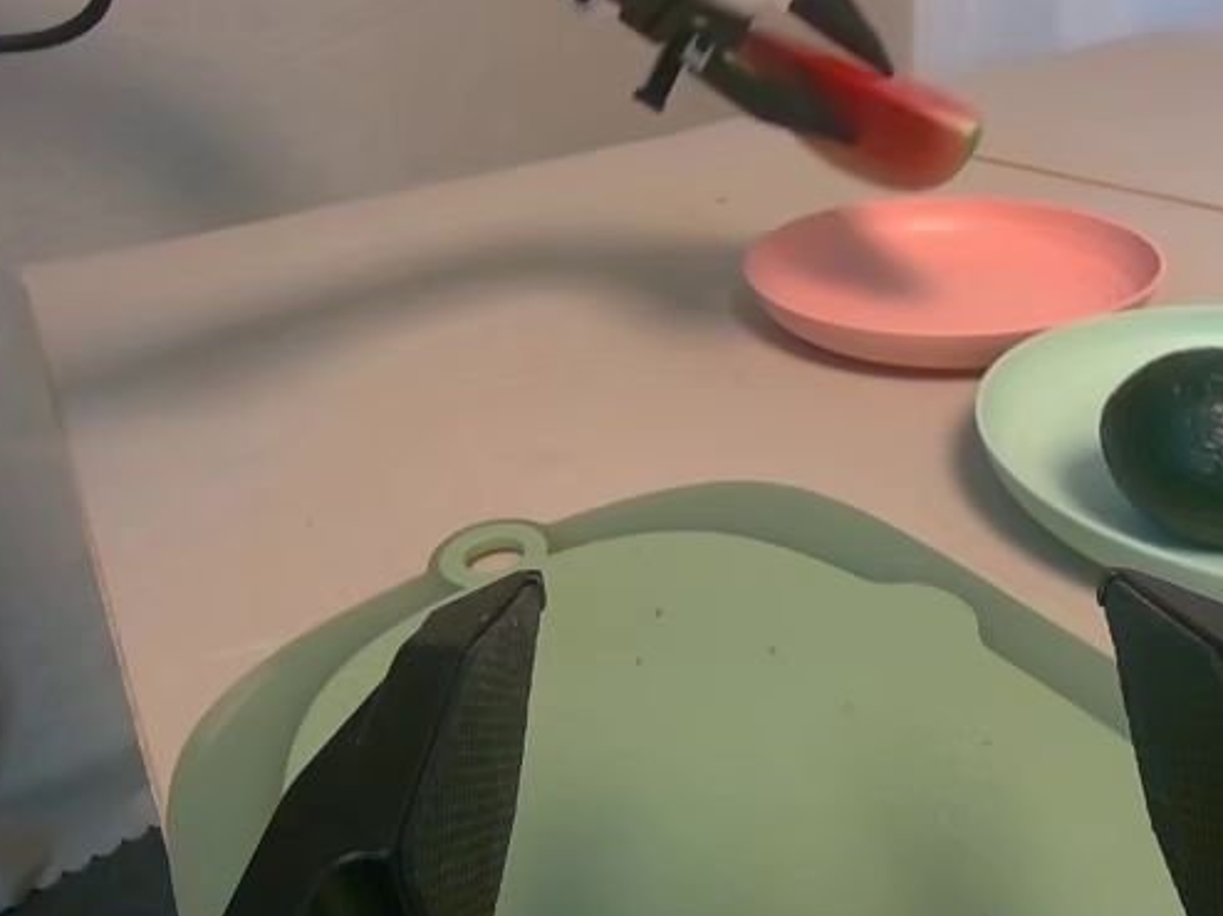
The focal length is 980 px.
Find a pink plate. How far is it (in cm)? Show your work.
Pixel: (917, 280)
Edge pixels: (751, 283), (1157, 283)
Span in pixels = 1157 - 751 = 406 px
Actual span: about 18.2 cm
Depth = focal length * actual span / span in pixels = 980 * 18.2 / 406 = 43.9 cm
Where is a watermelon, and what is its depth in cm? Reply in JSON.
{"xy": [917, 137], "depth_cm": 37.8}
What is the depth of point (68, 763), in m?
1.019
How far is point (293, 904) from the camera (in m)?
0.074
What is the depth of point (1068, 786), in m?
0.230
